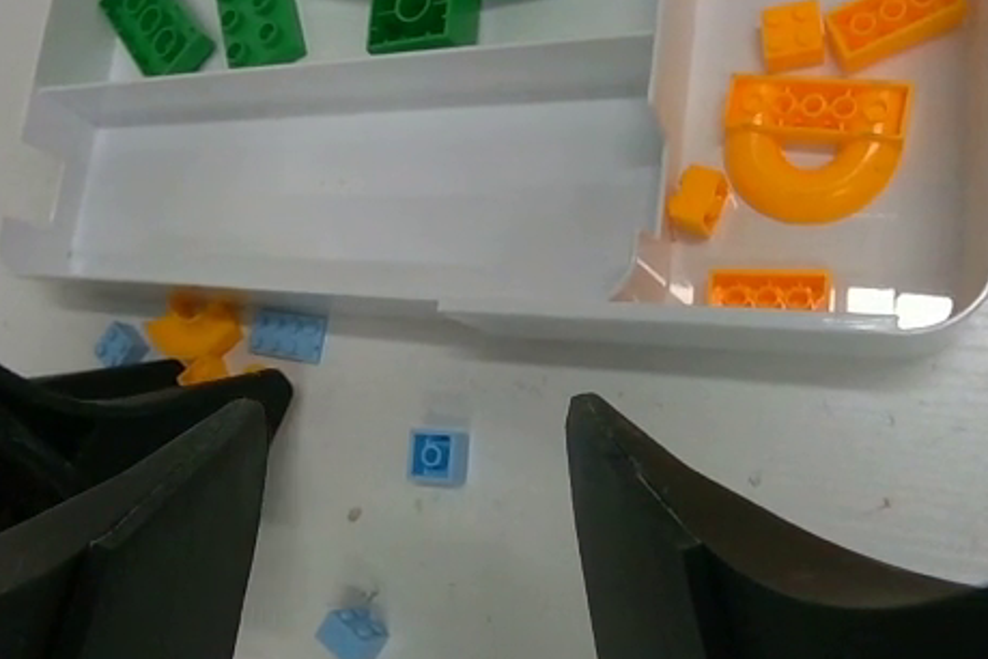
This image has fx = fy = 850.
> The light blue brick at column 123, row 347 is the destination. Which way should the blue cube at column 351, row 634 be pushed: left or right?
Left
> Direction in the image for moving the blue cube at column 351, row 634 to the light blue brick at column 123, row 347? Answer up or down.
Up
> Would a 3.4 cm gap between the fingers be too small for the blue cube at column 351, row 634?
Nope
